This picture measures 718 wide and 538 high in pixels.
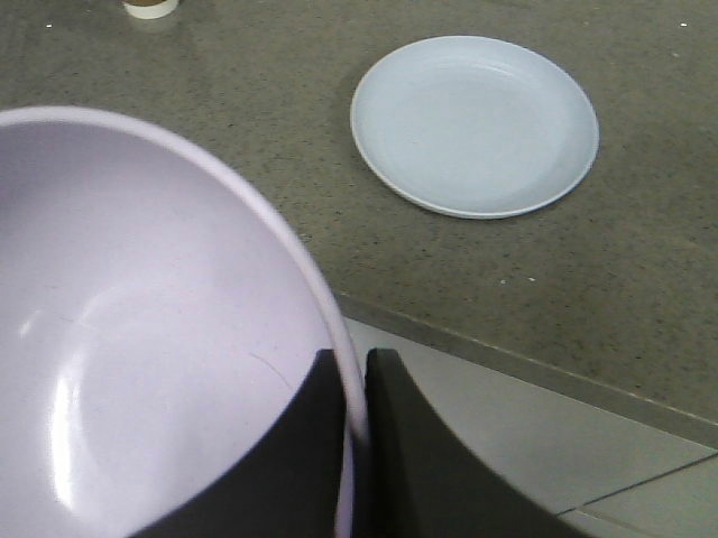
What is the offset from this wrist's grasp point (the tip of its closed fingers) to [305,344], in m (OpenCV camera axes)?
(-0.014, -0.006, 0.024)

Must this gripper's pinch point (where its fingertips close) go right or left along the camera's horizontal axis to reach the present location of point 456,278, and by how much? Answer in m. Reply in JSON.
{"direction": "right", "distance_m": 0.080}

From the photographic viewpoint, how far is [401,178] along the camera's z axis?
1.632ft

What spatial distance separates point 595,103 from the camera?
1.824 ft

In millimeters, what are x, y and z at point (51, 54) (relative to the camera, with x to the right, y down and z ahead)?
(-330, -213, 605)

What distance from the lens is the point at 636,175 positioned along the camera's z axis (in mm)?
510

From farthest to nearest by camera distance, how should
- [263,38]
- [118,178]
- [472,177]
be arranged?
1. [263,38]
2. [472,177]
3. [118,178]

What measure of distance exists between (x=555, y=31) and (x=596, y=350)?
37.6cm

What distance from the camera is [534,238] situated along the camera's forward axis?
1.553 ft

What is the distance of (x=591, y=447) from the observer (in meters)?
0.449

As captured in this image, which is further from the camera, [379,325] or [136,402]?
[379,325]

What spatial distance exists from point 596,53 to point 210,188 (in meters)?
0.578

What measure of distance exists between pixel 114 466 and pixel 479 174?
412 millimetres

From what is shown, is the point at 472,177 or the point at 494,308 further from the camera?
the point at 472,177

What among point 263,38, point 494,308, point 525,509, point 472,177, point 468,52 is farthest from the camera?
point 263,38

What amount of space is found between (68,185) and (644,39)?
2.121ft

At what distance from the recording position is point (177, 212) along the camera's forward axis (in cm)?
14.8

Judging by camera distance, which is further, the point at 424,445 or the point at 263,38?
the point at 263,38

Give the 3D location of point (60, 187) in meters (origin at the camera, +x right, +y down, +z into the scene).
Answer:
(-0.075, -0.016, 0.142)

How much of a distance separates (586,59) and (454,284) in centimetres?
31.6

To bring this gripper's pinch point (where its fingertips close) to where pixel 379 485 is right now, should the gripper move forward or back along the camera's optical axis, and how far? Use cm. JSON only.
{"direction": "back", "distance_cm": 3.3}

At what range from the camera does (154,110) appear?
0.557 metres

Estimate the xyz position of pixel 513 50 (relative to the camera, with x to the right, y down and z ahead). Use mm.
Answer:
(158, -205, 570)

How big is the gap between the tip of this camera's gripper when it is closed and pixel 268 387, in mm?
39

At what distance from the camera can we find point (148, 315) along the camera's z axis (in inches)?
6.33

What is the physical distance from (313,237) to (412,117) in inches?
6.46

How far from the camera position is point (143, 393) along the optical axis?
160 mm
